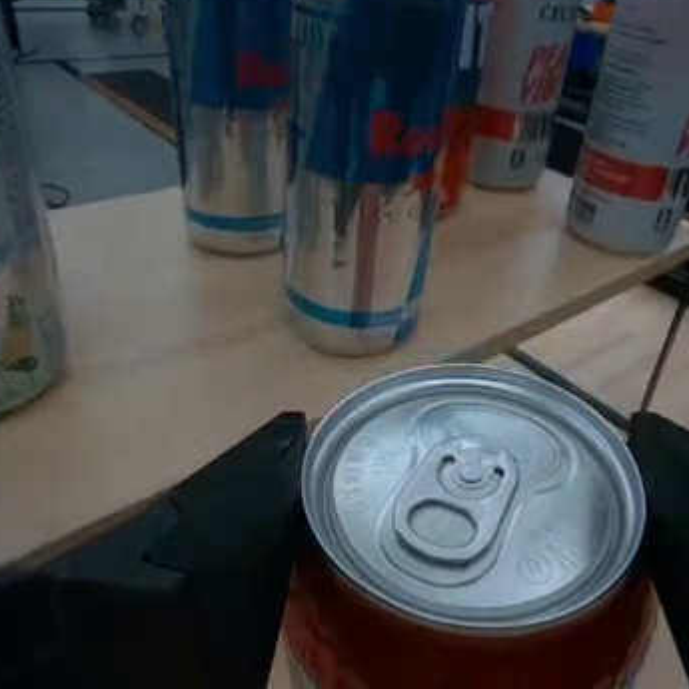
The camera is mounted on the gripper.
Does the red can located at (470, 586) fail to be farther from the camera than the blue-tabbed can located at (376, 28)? yes
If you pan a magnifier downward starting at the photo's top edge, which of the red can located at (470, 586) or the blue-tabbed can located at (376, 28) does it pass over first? the blue-tabbed can
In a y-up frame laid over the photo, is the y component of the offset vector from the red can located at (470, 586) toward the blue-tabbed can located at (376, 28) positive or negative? positive
